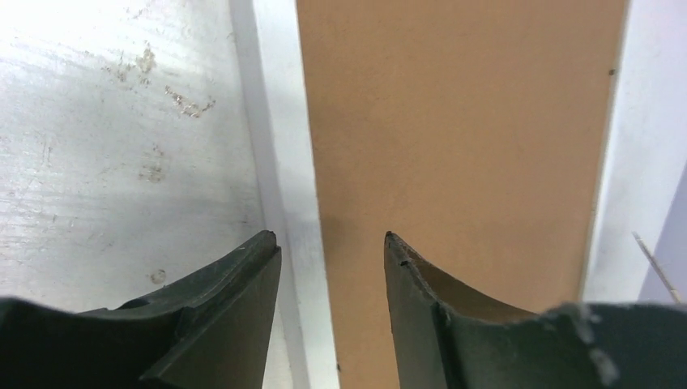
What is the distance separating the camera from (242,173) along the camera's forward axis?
16.6 cm

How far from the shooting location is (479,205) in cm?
24.1

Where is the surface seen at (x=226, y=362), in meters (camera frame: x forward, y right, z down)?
(0.087, -0.029, 0.041)

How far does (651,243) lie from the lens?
1.818ft

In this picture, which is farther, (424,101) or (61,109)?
(424,101)

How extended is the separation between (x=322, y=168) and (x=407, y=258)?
77 mm

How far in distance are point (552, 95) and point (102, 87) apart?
0.286m

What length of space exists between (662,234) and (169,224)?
2.542 feet

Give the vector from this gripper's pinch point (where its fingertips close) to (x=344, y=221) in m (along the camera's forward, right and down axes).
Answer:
(0.035, 0.007, -0.005)

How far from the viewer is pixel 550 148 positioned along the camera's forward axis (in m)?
0.278

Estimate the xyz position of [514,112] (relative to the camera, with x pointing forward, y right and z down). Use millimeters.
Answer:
(243, 121, -60)

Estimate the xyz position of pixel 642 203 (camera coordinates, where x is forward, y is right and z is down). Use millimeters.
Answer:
(488, 425, 6)

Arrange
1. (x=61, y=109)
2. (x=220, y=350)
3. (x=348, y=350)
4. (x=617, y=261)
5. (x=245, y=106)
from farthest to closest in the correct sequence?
1. (x=617, y=261)
2. (x=348, y=350)
3. (x=245, y=106)
4. (x=61, y=109)
5. (x=220, y=350)

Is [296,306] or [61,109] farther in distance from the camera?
[296,306]

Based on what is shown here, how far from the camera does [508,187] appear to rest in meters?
0.256

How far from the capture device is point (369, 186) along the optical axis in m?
0.187

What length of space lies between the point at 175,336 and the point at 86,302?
11.2cm

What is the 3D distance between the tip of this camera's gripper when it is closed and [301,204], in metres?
0.027

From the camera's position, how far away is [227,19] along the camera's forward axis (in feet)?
0.482

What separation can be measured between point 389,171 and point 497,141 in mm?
95

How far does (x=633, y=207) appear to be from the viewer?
472 mm

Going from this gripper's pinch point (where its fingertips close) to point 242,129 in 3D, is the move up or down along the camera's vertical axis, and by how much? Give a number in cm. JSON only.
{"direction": "up", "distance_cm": 4.9}

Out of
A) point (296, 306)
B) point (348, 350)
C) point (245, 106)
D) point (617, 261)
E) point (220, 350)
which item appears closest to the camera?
point (220, 350)

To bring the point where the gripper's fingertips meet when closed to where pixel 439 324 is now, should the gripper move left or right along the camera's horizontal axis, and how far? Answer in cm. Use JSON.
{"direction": "right", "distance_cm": 2.3}

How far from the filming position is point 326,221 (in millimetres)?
178

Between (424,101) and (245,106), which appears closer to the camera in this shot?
(245,106)

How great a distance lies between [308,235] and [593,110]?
0.292 metres
